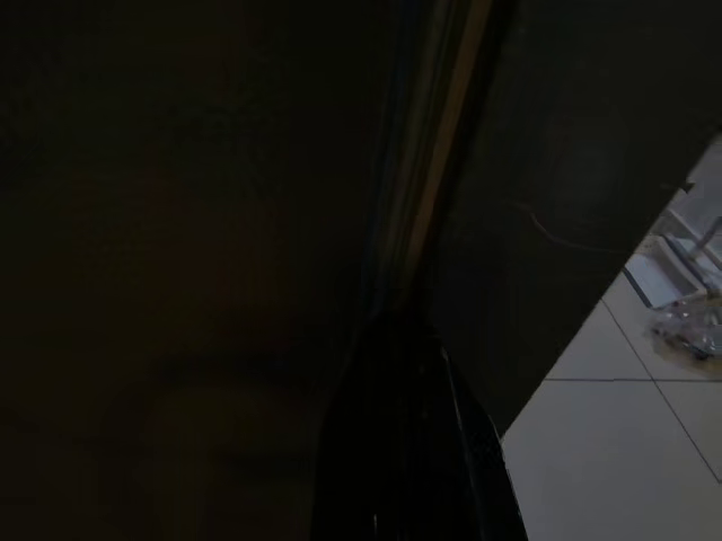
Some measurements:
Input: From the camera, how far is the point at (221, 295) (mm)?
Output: 97mm
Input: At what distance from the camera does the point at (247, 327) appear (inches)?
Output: 4.0in
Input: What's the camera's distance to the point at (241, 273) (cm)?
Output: 9.4cm
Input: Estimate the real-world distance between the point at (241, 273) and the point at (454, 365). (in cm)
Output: 4.6cm
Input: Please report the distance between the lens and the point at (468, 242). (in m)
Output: 0.089m
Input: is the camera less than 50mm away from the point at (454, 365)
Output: No
